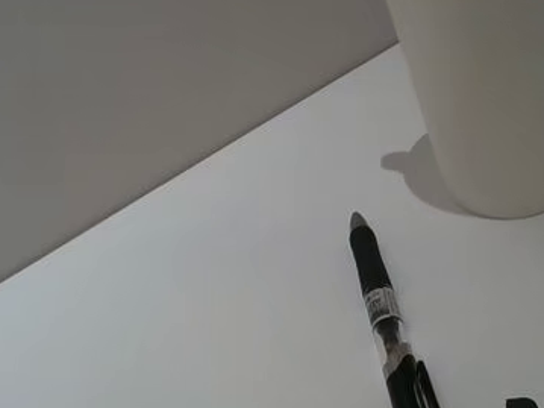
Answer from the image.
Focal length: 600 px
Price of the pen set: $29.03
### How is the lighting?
Soft and rather dim.

### What's the distance between the pen at (400, 364) and the spot at (359, 172)? Measure in cm. Return JSON.
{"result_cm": 13.2}

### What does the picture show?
It shows a black pen lying on a white surface near a pale, rounded, cup-like object.

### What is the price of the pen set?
The pen set costs $29.03.

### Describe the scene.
A black pen with a clear middle section lies on a plain white surface, its grey tip pointing away from the camera. A smooth, pale rounded object, possibly a cup, stands at the upper right and casts a shadow. A plain grey area fills the upper left, and a small dark object just shows at the bottom right edge.

